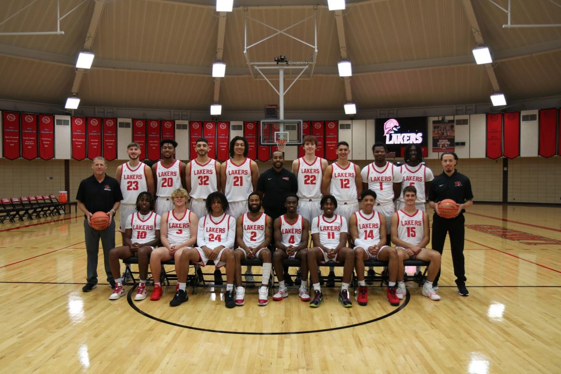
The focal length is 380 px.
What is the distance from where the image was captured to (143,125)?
1672 cm

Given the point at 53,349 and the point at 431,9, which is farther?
the point at 431,9

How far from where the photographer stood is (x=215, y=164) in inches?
204

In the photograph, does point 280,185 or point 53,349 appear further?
point 280,185

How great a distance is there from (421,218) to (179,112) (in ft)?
48.5

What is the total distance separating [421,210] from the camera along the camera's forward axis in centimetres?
499

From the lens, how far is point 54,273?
5.73 meters

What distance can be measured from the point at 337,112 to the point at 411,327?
1509cm

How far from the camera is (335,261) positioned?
4539 millimetres

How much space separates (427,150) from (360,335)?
586 inches

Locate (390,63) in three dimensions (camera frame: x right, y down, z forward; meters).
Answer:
(4.29, -4.80, 14.95)

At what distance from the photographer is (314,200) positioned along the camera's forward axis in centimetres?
519

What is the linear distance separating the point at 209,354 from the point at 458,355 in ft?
6.54

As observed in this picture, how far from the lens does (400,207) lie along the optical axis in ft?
18.6

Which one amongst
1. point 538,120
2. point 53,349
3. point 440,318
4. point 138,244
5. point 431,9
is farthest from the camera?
point 538,120

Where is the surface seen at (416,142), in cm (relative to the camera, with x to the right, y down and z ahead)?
(602, -198, 1700)

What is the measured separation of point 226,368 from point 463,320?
96.0 inches

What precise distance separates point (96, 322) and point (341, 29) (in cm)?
1198

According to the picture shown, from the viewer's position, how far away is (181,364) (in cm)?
293

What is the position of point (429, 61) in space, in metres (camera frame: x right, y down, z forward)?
(5.64, -4.74, 14.53)

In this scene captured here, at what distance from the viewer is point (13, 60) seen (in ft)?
44.1

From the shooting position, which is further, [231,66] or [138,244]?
[231,66]

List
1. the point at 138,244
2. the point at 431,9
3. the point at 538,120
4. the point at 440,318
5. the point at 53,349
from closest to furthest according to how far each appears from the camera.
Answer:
the point at 53,349, the point at 440,318, the point at 138,244, the point at 431,9, the point at 538,120
